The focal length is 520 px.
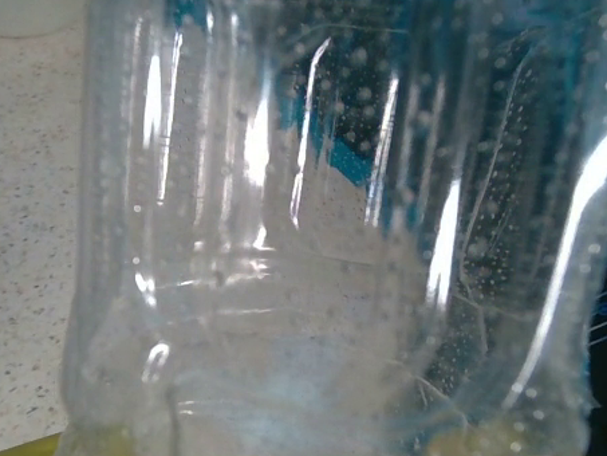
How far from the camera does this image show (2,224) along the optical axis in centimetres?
29.1

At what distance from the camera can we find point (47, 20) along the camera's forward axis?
0.380 metres

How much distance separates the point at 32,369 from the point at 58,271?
0.061 m

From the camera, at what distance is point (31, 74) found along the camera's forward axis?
1.200 feet

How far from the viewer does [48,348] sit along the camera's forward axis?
269 millimetres

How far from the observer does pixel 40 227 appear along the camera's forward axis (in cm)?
30.5

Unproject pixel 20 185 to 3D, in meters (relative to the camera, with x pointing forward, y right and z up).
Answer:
(0.312, -0.173, 0.026)

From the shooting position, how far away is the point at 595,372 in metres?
0.635

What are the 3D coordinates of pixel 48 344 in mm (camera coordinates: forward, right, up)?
(271, -137, -62)

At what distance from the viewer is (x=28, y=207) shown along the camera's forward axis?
1.007 feet

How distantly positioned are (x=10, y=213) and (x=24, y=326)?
0.071m

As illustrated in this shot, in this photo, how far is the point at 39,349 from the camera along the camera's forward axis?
0.871 ft

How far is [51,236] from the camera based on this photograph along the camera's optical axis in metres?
0.306

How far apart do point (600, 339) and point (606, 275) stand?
89mm

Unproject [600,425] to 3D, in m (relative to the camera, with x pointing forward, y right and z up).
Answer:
(0.317, 0.182, -0.121)

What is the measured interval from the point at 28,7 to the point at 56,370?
25.0 cm
